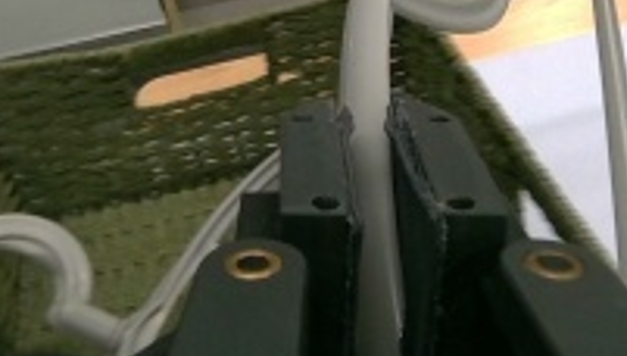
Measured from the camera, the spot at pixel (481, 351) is 8 centimeters away.
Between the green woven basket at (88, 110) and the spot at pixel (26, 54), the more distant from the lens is the spot at pixel (26, 54).
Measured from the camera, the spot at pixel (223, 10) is 169 centimeters away.
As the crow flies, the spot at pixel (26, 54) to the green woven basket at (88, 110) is 124 centimeters.
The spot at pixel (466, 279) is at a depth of 8 centimeters.
